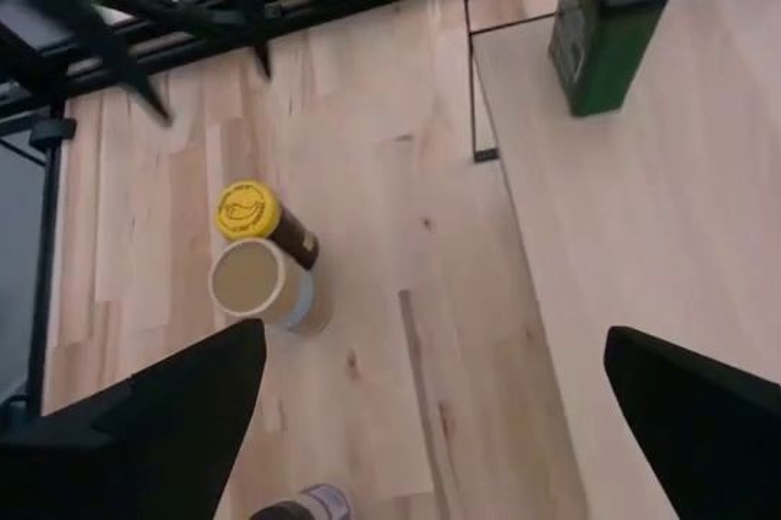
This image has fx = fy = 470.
How far is the fingertip position from the yellow-lidded jar at 252,214 in centimetres? Round it. I'd put it at 27 centimeters.
